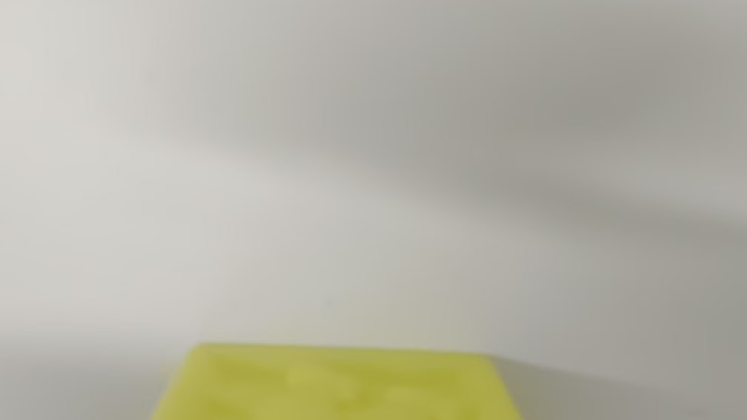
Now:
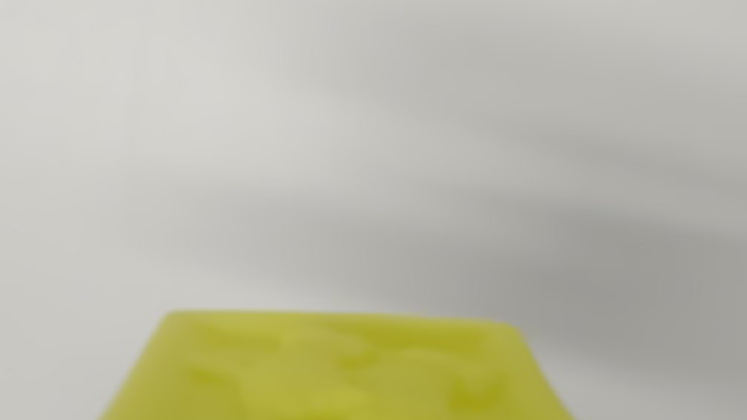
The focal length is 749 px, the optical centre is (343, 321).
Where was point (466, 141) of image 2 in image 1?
[635, 291]
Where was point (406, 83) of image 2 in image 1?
[478, 140]
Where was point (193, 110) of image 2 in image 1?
out of view
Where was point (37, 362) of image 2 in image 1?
out of view
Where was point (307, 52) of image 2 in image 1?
[198, 54]
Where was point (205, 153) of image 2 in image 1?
out of view
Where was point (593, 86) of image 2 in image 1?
out of view
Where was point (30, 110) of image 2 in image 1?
out of view
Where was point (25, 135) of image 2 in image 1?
out of view
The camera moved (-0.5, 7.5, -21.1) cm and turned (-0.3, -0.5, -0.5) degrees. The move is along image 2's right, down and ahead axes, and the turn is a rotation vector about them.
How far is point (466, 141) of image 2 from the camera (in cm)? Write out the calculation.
In image 1: (635, 291)
Lens distortion: small
With the camera's turn undone = (635, 291) rotated by (0.3, 0.5, 0.5) degrees = (643, 290)
Parallax in x = 643 − 466 = 177 px
Pixels from centre = 643 − 343 = 300 px
Depth = (focal length × move right − pixels from centre × move ahead) ÷ parallax = (749 × (-0.5) − 300 × (-21.1)) ÷ 177 = (-374.5 − (-6330)) ÷ 177 = 5955.5 ÷ 177 = 33.6 cm
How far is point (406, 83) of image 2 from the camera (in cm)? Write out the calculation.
In image 1: (478, 140)
Lens distortion: small
With the camera's turn undone = (478, 140) rotated by (0.3, 0.5, 0.5) degrees = (487, 137)
Parallax in x = 487 − 406 = 81 px
Pixels from centre = 487 − 343 = 144 px
Depth = (focal length × move right − pixels from centre × move ahead) ÷ parallax = (749 × (-0.5) − 144 × (-21.1)) ÷ 81 = (-374.5 − (-3038.4)) ÷ 81 = 2663.9 ÷ 81 = 32.9 cm
